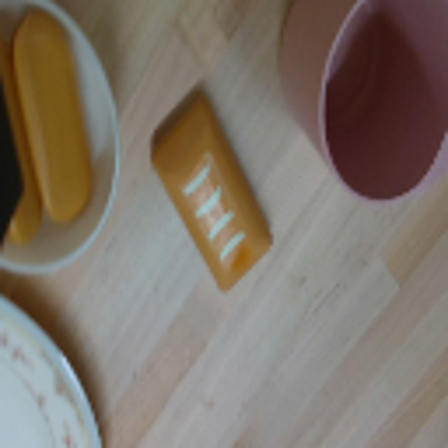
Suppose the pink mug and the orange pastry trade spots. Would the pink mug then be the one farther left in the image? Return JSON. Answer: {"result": "yes"}
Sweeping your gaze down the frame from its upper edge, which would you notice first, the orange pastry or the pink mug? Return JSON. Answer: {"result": "the pink mug"}
